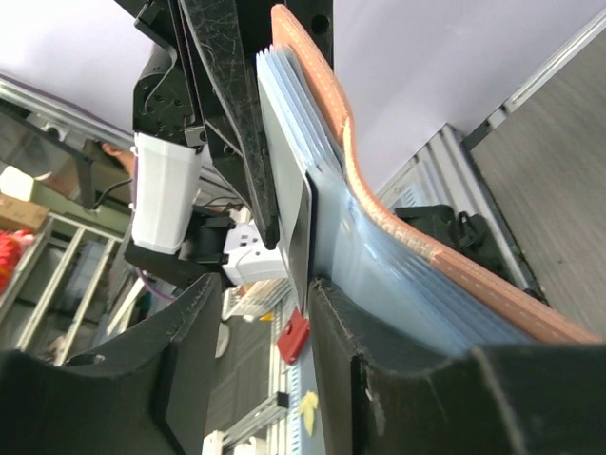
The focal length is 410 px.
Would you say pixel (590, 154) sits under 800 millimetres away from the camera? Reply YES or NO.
YES
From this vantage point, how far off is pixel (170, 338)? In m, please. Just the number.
0.084
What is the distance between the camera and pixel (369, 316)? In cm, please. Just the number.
10.3
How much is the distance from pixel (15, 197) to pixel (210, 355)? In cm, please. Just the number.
439.7
